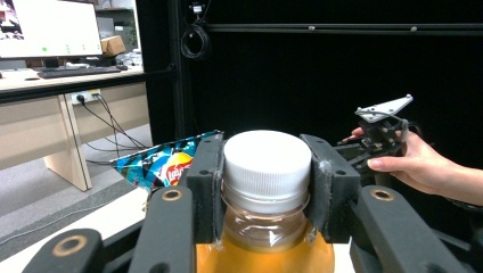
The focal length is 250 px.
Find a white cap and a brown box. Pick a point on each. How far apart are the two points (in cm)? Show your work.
White cap: pixel (267, 182), depth: about 7.2 cm
Brown box: pixel (111, 42), depth: about 185.4 cm
Gap in the image plane: about 122.2 cm
Depth gap = 185.4 - 7.2 = 178.2 cm
Distance = sqrt(gap in the image plane^2 + depth gap^2) = sqrt(122.2^2 + 178.2^2) = 216.1 cm
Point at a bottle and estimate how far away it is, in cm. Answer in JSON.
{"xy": [272, 241], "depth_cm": 7.8}
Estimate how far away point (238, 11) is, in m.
1.248
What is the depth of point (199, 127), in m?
1.617
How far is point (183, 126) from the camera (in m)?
1.566
